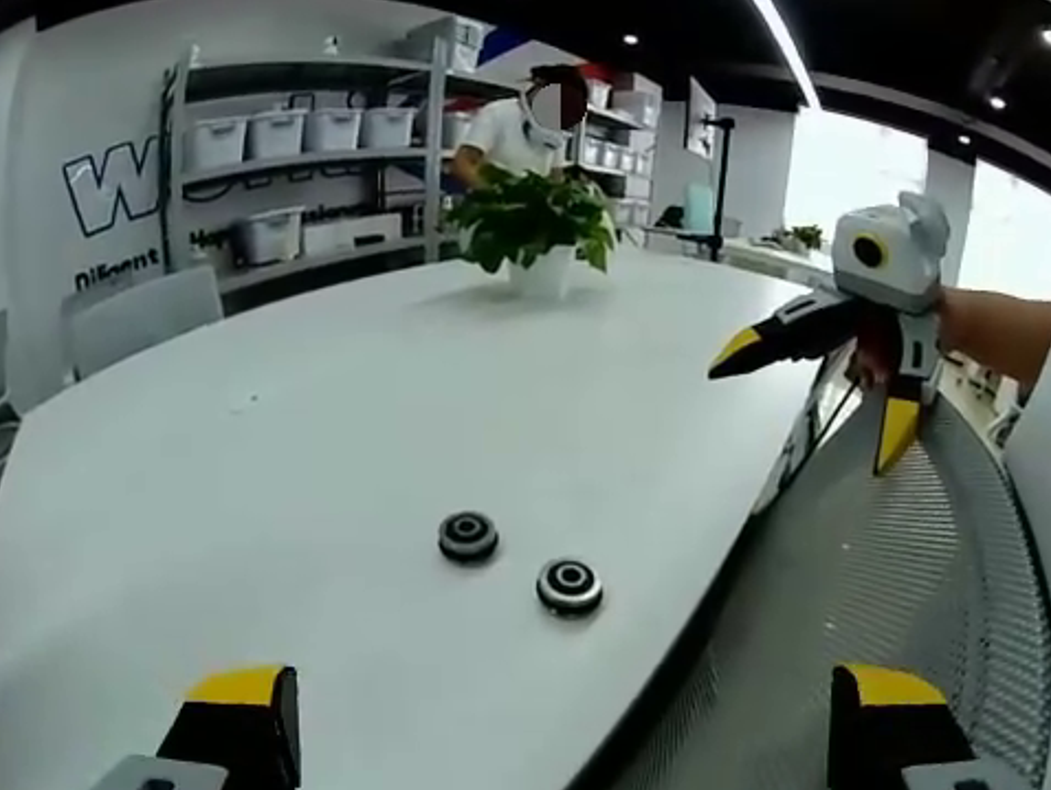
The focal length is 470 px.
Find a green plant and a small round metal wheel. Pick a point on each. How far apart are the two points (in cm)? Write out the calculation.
Green plant: at (517, 216), depth ~ 84.6 cm
Small round metal wheel: at (469, 540), depth ~ 32.2 cm
Difference in the image plane ~ 55.4 cm
Depth difference = 84.6 - 32.2 = 52.4 cm
Straight-line distance = sqrt(difference in the image plane**2 + depth difference**2) = sqrt(55.4**2 + 52.4**2) = 76.3 cm
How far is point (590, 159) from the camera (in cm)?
324.8
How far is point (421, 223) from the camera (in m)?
2.65
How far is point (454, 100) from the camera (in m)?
2.45
